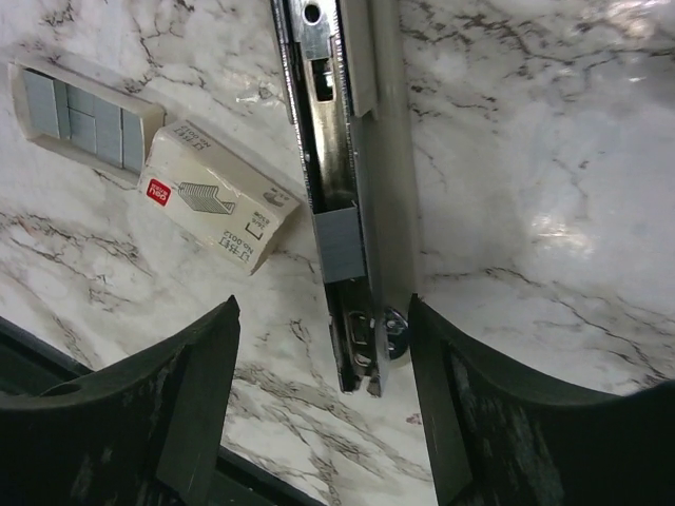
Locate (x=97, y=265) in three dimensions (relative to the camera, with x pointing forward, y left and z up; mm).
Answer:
(211, 125, -5)

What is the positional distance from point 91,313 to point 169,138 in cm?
14.3

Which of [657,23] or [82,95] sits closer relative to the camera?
[657,23]

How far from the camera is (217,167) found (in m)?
0.145

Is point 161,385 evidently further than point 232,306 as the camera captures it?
No

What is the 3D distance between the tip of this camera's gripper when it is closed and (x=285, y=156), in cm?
5.7

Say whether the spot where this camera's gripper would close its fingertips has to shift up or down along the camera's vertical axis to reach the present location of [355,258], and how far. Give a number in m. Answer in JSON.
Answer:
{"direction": "up", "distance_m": 0.019}

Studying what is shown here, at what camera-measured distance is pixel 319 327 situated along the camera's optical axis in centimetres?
18.5

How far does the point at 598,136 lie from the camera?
11.6cm

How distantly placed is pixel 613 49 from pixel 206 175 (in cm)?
12.6

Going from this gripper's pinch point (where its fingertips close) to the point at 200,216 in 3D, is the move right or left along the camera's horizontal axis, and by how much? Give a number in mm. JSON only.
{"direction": "left", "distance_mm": 46}

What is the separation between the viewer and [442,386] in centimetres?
10.1

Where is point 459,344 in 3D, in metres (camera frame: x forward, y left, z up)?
(0.100, -0.029, -0.021)

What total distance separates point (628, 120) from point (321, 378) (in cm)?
15.8

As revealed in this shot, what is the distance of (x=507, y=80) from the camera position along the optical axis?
11.7cm

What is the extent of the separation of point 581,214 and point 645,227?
0.018m

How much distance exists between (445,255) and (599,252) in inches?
1.91

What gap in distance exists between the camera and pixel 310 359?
19.7 cm

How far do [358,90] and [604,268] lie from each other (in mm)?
98

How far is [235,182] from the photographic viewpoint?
0.144 metres

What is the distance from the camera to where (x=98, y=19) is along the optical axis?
145 mm

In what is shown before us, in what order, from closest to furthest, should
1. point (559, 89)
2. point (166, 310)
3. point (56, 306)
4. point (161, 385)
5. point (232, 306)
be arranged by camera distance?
point (161, 385) → point (559, 89) → point (232, 306) → point (166, 310) → point (56, 306)

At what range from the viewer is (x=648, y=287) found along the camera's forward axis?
0.434 ft

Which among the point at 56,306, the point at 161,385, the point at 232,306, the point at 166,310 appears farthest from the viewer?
the point at 56,306

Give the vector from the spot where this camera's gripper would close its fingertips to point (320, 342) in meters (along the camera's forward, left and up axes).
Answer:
(0.040, 0.003, -0.020)

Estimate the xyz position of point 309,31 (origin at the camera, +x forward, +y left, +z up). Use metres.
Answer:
(0.102, 0.008, 0.056)

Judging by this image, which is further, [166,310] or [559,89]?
[166,310]
